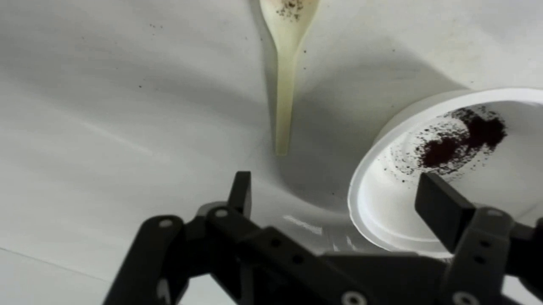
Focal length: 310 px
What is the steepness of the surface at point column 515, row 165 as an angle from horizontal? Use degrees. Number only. 62
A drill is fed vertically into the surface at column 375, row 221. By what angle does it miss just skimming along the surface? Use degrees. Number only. 25
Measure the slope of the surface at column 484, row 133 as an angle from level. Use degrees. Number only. 2
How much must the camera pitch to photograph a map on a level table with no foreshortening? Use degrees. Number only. 39
